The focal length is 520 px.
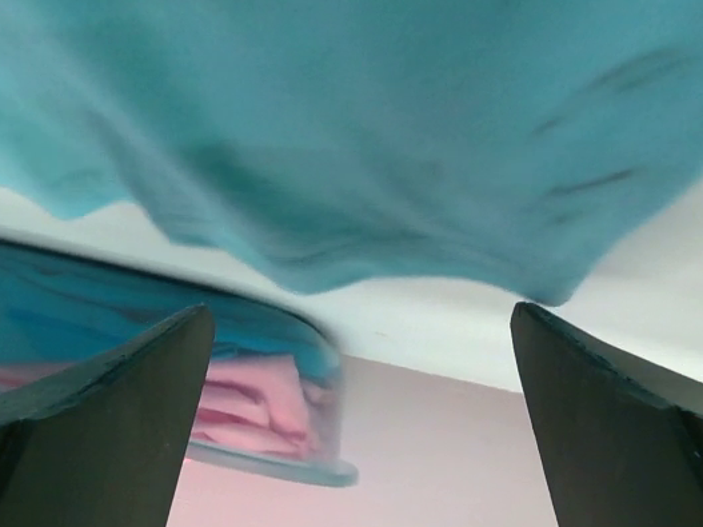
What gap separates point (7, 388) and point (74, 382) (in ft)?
0.602

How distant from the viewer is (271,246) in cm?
14.5

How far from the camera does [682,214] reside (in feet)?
0.340

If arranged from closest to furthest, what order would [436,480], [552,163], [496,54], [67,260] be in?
[496,54], [552,163], [67,260], [436,480]

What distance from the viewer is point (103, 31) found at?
0.090m

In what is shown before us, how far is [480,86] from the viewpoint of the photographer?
80mm

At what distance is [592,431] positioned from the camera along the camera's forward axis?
0.318ft

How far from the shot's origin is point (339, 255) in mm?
145

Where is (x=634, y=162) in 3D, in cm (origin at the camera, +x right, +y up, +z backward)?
(5.0, 1.8, -9.0)

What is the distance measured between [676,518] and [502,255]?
74 millimetres

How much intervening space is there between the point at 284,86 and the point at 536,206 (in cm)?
5.8

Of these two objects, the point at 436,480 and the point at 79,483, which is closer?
the point at 79,483

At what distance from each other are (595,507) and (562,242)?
0.186ft

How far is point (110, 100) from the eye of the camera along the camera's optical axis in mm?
109

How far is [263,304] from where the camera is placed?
0.282 metres

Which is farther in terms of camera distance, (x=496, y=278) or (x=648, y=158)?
(x=496, y=278)

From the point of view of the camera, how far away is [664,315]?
0.536 feet

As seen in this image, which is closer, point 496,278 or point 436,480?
point 496,278

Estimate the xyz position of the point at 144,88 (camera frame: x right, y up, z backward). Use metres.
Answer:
(-0.041, 0.035, -0.103)

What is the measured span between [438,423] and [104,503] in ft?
1.304

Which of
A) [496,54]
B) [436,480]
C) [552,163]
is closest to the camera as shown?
[496,54]

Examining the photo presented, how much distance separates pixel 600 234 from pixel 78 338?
23.9 cm

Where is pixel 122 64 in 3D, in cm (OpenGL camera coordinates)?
(-4.3, 3.7, -9.7)
